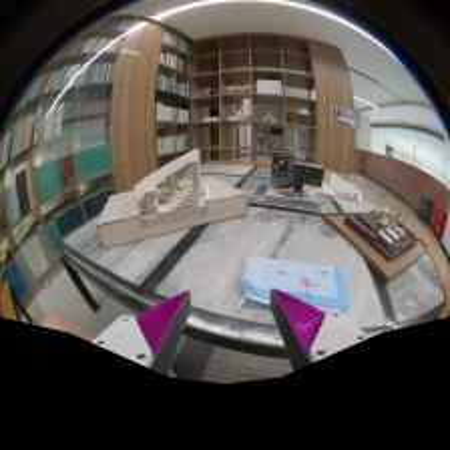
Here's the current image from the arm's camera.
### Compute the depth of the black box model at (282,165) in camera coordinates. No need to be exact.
0.95 m

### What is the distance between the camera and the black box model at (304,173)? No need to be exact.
0.79 m

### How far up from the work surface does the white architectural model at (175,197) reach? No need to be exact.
0.22 m

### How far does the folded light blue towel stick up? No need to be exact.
0.02 m

